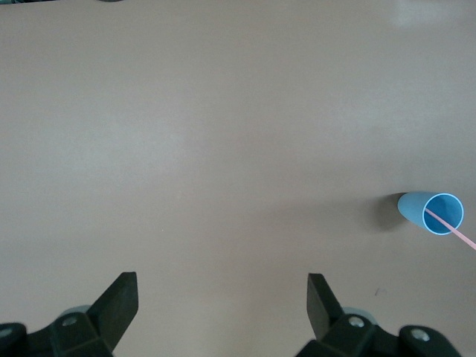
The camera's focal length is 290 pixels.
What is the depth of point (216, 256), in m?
0.632
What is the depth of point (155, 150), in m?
0.609
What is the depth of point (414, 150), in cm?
62.2
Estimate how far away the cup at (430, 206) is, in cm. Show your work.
True span: about 7.9 cm
Edges: (429, 231), (431, 192)
Span in pixels = sqrt((431 - 429)^2 + (231 - 192)^2) = 39 px
Distance from the camera = focal length * true span / span in pixels = 290 * 7.9 / 39 = 58.7 cm
